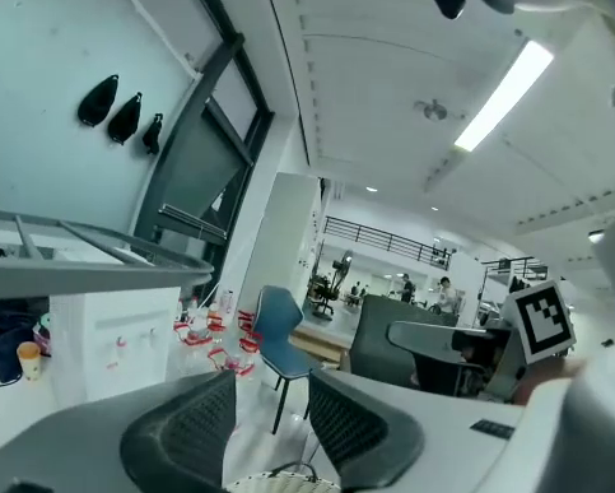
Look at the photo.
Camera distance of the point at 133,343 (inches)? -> 13.3 inches
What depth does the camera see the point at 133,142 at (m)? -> 0.687 meters
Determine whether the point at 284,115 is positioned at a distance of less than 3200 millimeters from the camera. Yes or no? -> yes
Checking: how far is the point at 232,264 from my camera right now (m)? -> 1.651 meters
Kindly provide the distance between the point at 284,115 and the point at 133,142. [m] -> 1.655 meters
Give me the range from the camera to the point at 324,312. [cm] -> 378.1 centimeters
